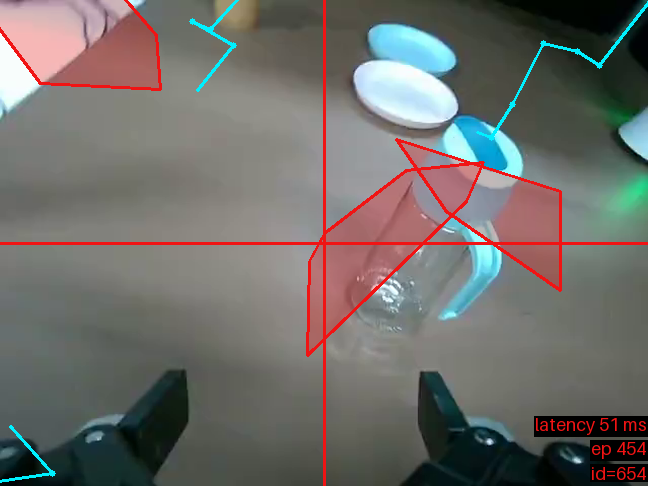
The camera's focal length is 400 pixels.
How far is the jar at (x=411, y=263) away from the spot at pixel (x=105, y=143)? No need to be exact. roughly 39 cm
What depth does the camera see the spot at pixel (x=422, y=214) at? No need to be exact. roughly 29 cm
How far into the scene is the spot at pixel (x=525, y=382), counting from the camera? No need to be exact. roughly 39 cm
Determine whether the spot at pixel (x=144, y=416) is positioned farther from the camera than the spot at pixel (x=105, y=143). no
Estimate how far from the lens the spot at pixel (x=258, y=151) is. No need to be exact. roughly 52 cm
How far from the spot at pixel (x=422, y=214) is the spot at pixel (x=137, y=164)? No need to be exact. roughly 34 cm
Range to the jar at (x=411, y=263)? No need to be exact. roughly 32 cm
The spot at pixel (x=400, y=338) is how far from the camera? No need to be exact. roughly 39 cm
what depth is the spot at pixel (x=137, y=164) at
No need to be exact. roughly 46 cm
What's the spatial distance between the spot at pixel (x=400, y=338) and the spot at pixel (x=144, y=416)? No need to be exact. roughly 32 cm
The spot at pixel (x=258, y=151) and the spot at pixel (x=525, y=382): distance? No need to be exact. roughly 41 cm
